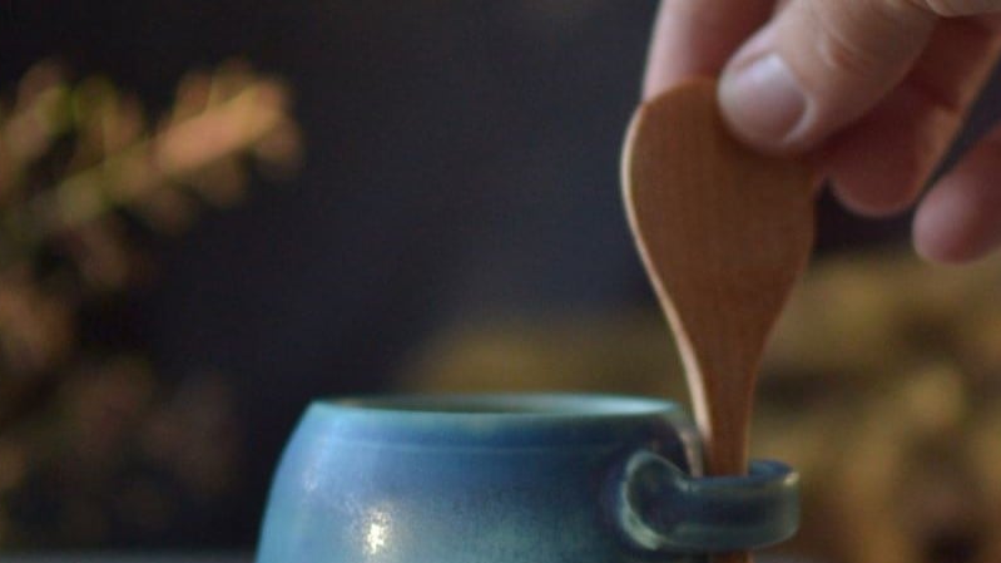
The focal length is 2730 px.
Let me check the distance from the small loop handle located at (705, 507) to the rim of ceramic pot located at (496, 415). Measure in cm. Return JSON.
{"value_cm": 3.7}
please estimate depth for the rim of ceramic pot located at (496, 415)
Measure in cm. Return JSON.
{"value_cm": 44.1}
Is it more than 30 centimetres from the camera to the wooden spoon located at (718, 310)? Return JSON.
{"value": true}
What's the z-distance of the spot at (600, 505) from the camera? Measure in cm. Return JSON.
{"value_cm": 44.2}
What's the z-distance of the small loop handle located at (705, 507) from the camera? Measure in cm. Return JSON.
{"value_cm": 44.0}
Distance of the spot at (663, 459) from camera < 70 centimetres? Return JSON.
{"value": true}
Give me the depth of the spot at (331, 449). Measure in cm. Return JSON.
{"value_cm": 45.4}
